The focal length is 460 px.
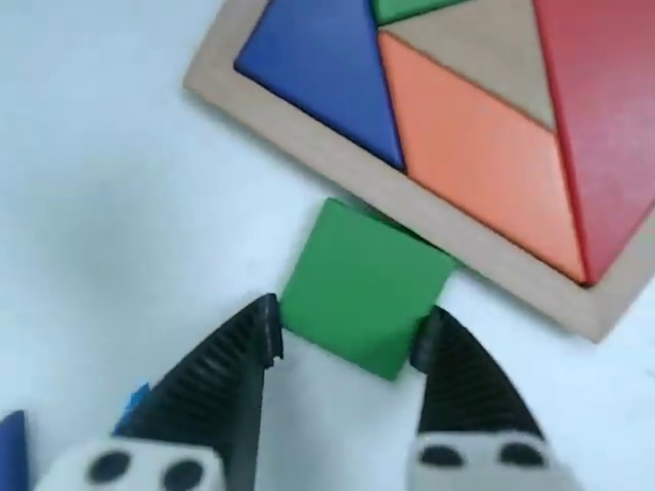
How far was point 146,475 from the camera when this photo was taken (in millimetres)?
72

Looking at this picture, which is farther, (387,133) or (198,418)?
(387,133)

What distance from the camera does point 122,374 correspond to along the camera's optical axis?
0.138 m

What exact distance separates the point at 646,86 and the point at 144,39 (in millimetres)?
126

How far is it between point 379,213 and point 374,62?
0.039m

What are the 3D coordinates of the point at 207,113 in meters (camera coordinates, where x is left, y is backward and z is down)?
(0.031, -0.126, -0.034)

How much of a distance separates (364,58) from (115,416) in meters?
0.124

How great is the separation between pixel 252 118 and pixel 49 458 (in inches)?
4.79

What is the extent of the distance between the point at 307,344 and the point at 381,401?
2.6 centimetres

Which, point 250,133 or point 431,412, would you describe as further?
point 250,133

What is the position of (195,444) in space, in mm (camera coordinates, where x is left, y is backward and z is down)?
(22, -84, 37)

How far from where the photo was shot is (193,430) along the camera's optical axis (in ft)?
0.282

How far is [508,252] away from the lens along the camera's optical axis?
4.57 inches

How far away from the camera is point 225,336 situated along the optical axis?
0.357 feet

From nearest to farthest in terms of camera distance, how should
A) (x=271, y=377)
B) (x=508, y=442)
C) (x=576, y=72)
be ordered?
(x=508, y=442)
(x=576, y=72)
(x=271, y=377)

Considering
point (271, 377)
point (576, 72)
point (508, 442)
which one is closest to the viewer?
point (508, 442)

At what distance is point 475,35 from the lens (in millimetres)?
112

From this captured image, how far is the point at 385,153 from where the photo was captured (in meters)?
0.117

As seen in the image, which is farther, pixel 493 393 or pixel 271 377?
pixel 271 377

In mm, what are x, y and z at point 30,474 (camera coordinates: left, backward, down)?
(90, -142, 73)

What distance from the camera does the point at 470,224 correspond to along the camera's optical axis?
0.382 feet

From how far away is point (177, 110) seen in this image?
12.7 cm

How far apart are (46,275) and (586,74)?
153 mm
